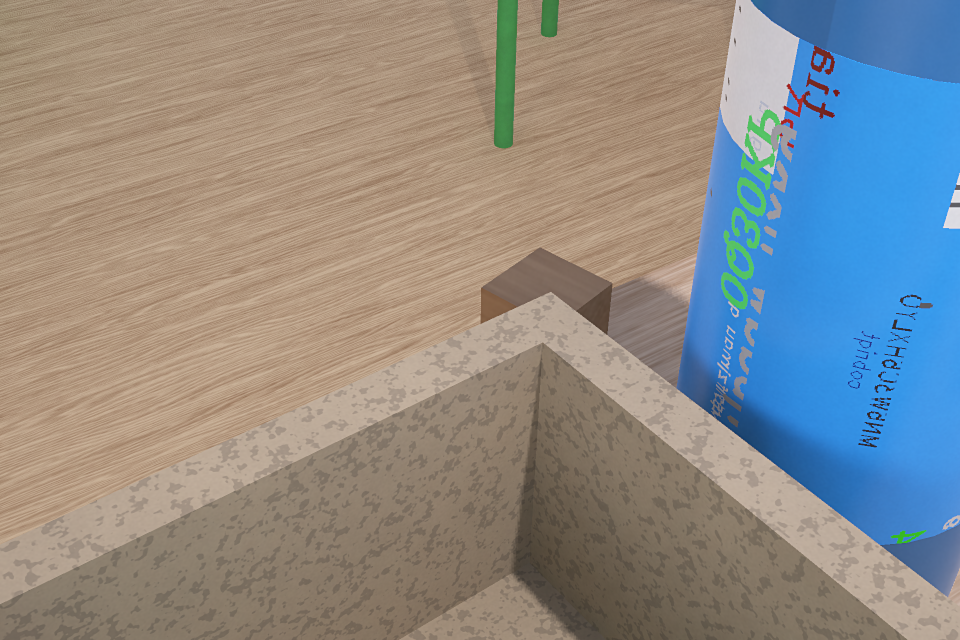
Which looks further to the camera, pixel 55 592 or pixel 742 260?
pixel 742 260

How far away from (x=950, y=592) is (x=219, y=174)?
1.514 meters

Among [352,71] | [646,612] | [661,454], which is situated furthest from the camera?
[352,71]

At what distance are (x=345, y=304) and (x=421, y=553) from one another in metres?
1.221

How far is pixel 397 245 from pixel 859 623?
139.2 centimetres

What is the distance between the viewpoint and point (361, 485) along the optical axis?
0.249 meters

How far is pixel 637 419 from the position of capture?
9.58 inches

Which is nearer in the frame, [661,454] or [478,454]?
[661,454]

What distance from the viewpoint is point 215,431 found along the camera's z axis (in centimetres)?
130.8

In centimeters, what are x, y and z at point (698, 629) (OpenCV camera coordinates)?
(4.6, 6.4, 25.4)

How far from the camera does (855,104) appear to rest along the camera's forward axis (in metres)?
0.206

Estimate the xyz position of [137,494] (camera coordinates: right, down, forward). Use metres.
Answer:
(-0.063, 0.032, 0.225)

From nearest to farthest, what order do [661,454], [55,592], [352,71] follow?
1. [55,592]
2. [661,454]
3. [352,71]

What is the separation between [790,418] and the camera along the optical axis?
250 millimetres

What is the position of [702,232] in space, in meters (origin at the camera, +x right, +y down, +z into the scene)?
(0.048, -0.019, 0.262)

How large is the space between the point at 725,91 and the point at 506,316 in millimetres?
68

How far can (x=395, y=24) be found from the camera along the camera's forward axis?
2.102 meters

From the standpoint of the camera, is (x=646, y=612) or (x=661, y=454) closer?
(x=661, y=454)

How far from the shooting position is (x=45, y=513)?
1.213 meters

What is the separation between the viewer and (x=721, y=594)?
0.794ft

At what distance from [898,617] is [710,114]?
172.7 cm

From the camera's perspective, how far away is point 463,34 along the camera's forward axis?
207.5 centimetres

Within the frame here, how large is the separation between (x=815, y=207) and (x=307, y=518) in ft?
0.377
